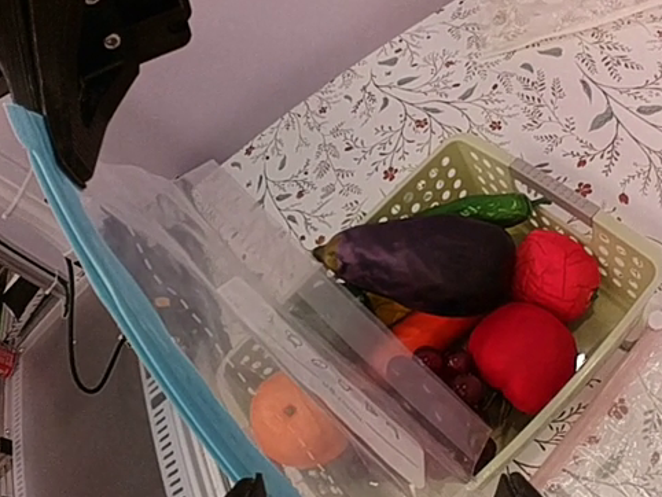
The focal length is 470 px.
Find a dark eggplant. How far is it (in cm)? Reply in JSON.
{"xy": [442, 264], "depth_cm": 30.7}
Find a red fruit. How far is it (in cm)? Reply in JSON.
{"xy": [522, 349], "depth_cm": 27.9}
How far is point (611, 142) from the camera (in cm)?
40.6
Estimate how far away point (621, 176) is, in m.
0.385
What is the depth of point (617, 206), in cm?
37.4
